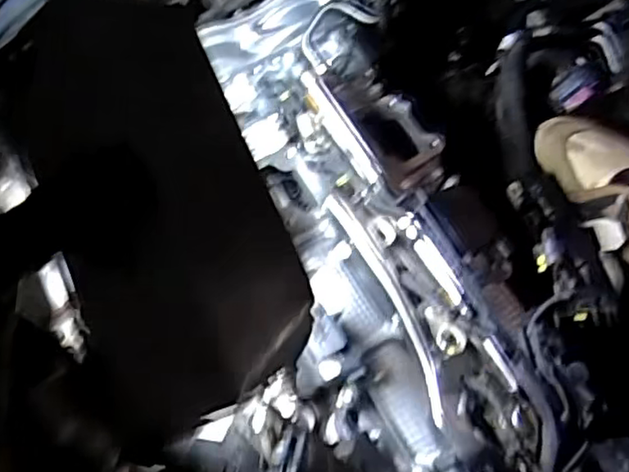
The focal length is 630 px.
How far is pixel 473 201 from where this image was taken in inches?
19.65

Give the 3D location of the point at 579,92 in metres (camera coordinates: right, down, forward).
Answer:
(0.247, -0.138, 0.636)

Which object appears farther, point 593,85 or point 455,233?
point 593,85

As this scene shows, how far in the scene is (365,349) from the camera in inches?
19.32

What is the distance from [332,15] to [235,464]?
39.4 cm

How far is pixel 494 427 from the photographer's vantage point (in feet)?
1.597

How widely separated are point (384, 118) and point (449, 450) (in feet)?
0.863

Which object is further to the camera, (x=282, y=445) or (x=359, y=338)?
(x=359, y=338)

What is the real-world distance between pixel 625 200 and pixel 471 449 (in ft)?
0.870

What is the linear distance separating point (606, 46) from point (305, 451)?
1.735 ft

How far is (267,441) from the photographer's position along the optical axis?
0.347 m

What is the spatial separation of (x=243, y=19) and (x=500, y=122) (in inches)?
10.15

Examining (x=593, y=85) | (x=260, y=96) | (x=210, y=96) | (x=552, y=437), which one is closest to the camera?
(x=210, y=96)

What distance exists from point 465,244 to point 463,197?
0.120 ft

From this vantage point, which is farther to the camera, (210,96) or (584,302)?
(584,302)

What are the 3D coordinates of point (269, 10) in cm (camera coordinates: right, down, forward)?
(-4.0, -19.8, 54.5)

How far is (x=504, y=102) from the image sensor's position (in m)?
0.636

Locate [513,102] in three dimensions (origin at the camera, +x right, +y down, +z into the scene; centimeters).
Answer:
(18.1, -12.5, 61.4)

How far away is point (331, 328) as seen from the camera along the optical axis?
418 millimetres

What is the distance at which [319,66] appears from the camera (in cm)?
51.6

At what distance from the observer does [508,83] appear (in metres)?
0.632

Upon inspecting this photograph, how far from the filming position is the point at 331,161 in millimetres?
513

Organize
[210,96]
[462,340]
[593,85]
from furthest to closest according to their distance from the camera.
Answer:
[593,85]
[462,340]
[210,96]
